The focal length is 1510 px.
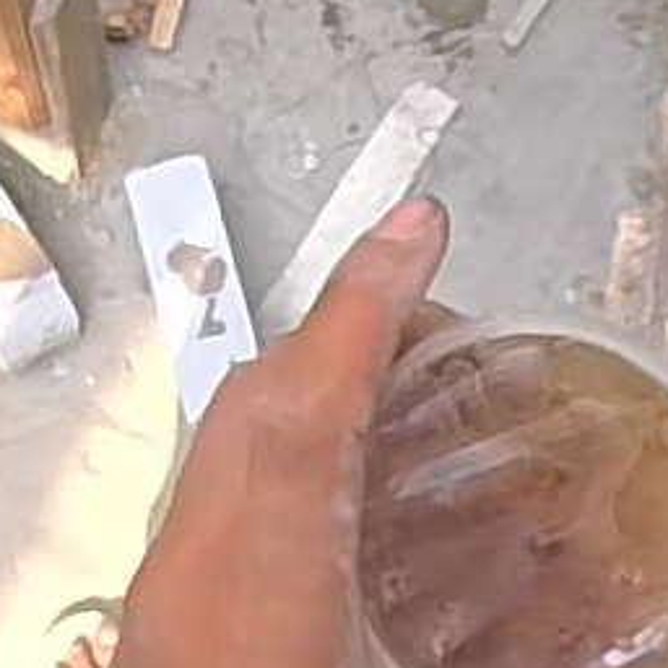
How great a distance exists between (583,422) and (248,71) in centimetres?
120.7

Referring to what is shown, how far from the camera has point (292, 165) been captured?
1463mm

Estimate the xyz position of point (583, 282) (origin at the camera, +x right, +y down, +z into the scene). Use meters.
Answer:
(0.235, -0.050, 1.452)

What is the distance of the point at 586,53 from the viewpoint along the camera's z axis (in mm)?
1508

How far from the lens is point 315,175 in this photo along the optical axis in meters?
1.461

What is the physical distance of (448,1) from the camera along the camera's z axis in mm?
1529

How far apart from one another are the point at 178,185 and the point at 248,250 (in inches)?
5.62

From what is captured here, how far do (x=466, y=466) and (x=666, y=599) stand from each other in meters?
0.049

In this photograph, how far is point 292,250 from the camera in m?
1.441

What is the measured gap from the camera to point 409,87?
149.6 cm

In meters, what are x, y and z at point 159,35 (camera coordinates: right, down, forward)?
(-0.172, -0.296, 1.482)

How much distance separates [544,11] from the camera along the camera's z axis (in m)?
1.523

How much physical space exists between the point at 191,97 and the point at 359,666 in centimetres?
123.6

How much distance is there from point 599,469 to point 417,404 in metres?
0.041

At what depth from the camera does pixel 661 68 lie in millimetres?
1513

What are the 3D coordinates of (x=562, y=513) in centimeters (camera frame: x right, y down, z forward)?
(4.7, 3.7, 31.8)

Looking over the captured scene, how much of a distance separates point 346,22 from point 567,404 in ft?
4.060

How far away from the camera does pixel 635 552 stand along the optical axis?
1.046 ft
